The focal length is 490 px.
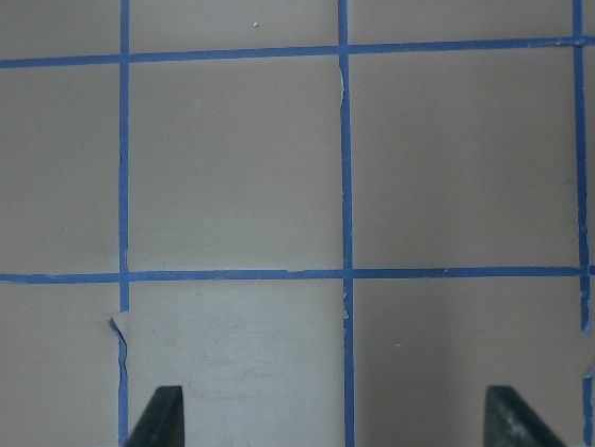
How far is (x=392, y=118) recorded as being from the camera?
0.52 meters

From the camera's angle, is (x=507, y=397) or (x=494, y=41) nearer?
(x=507, y=397)

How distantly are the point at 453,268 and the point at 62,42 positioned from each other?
1.605 feet

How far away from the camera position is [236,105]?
0.53 metres

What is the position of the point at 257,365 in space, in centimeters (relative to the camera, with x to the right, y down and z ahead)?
(-4.2, 14.9, 52.1)

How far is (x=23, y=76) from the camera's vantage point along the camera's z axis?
54.2 cm

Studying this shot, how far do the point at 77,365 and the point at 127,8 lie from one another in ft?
1.29

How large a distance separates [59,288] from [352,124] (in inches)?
14.26

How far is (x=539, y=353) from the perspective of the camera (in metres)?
0.51

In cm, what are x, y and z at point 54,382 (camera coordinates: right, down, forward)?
(-26.1, 17.1, 53.0)

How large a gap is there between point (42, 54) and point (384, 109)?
0.38 metres

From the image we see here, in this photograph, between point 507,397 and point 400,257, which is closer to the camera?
point 507,397

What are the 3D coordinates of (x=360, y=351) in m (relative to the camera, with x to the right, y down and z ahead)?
(0.066, 0.133, 0.517)

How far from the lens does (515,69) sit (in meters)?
0.52

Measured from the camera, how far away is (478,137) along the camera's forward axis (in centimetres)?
51.8

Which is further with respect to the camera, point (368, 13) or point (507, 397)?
point (368, 13)

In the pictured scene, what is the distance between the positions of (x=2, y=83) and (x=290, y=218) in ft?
1.16

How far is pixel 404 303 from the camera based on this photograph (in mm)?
517

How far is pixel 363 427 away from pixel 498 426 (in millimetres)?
410

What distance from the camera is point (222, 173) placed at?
52.9 cm

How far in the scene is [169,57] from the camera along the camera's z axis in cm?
53.6
